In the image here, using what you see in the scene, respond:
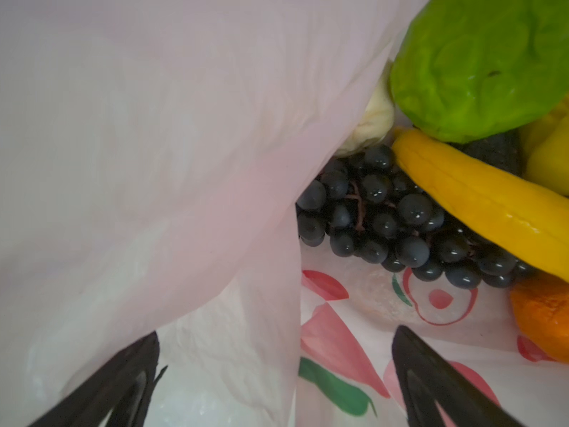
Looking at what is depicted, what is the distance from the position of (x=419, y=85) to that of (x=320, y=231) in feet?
0.295

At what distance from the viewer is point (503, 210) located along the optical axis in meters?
0.114

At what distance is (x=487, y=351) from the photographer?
0.178m

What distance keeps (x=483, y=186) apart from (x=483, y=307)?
110 millimetres

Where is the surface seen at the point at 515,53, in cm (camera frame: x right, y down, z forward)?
(8.9, -5.8, 9.3)

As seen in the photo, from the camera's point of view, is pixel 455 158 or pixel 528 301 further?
pixel 528 301

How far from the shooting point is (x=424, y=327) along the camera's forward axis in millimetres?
185

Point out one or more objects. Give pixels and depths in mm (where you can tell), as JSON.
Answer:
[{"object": "lime-green round fruit", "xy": [490, 63], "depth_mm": 97}, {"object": "cream pear", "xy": [373, 118], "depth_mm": 147}, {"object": "plastic bag", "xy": [129, 148]}, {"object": "yellow banana", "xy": [498, 214], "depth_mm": 115}]

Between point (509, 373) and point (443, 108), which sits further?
point (509, 373)

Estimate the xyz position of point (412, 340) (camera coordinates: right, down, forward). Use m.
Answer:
(0.043, 0.040, 0.084)

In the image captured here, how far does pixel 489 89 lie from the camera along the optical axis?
0.329 feet

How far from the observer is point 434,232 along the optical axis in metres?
0.148

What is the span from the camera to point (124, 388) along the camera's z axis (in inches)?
2.90

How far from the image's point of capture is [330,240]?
0.163 m

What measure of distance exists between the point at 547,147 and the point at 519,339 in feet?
0.423

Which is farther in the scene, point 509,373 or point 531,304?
point 509,373

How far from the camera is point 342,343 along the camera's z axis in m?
0.193

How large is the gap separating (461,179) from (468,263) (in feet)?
0.182
